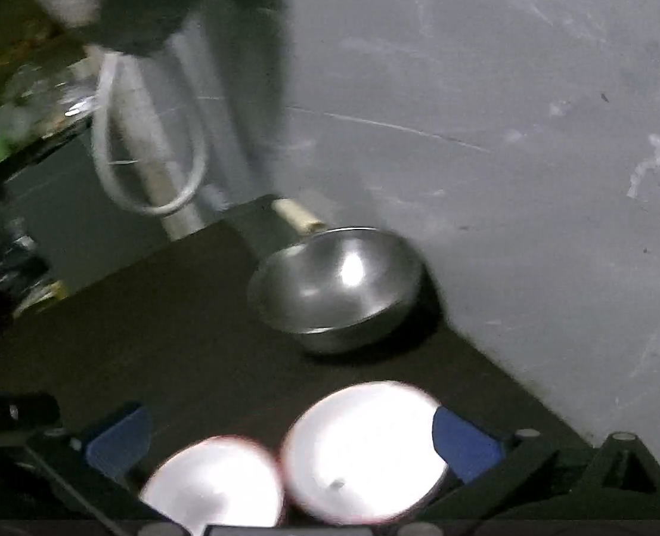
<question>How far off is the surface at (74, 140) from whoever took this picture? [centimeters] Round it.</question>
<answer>~92 cm</answer>
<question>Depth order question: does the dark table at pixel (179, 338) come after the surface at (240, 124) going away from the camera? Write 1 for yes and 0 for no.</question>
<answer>0</answer>
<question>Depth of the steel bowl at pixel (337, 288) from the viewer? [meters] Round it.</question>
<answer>~0.34 m</answer>
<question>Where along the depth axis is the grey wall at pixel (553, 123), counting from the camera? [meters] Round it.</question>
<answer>~0.16 m</answer>
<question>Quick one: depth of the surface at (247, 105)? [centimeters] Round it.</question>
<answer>~50 cm</answer>
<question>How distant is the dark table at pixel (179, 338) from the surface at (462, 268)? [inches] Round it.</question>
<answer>~10 in</answer>
